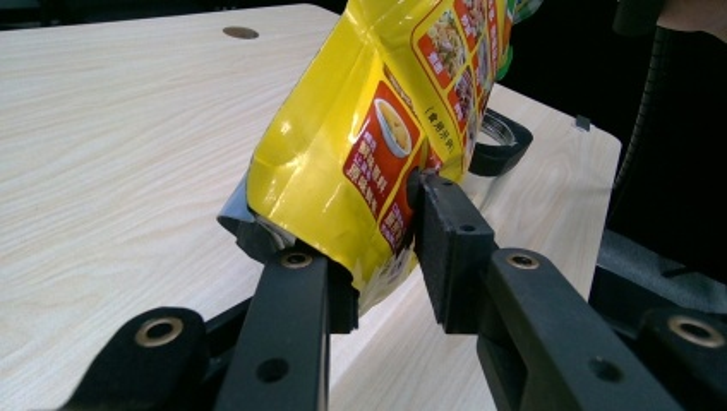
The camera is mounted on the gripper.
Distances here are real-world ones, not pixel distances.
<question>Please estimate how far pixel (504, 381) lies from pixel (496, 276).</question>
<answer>Approximately 1.9 cm.</answer>
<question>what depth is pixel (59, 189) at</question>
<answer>Pixel (59, 189) sits about 24.4 cm away.</answer>
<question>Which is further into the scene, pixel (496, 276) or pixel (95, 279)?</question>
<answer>Pixel (95, 279) is further away.</answer>
